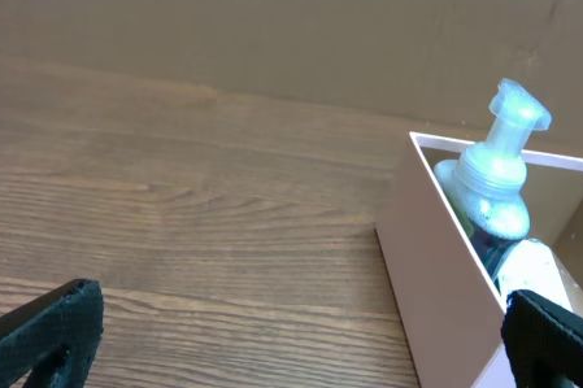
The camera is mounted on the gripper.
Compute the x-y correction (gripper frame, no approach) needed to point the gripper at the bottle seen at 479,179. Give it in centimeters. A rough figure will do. It's 12 cm right and 6 cm down.
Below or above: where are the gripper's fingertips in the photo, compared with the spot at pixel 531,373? The gripper's fingertips appear above the spot at pixel 531,373 in the photo.
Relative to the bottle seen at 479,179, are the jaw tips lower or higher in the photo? In the photo, the jaw tips appear lower than the bottle seen at 479,179.
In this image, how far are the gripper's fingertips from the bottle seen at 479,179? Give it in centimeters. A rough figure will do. 21 cm from the fingertips.
